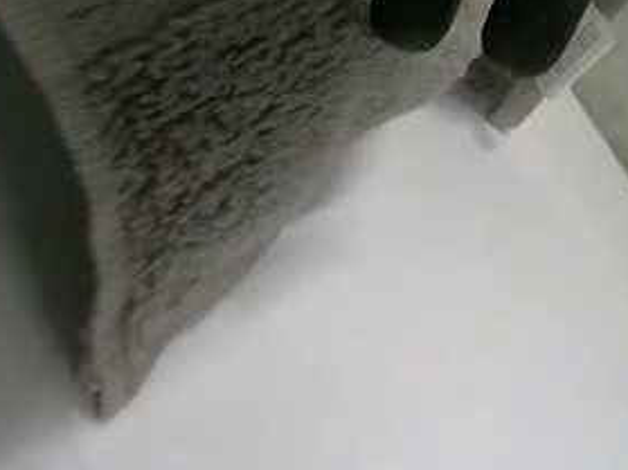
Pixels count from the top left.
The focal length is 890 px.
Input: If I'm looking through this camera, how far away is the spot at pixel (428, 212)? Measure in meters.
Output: 0.378 m
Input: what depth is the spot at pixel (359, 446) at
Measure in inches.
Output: 10.8 in
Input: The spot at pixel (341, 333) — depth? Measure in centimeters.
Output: 29.4 cm
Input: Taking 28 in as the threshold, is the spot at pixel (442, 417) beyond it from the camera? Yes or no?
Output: No
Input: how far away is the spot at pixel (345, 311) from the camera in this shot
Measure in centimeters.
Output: 30.1 cm
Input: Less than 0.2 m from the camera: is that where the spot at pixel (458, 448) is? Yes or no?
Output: No
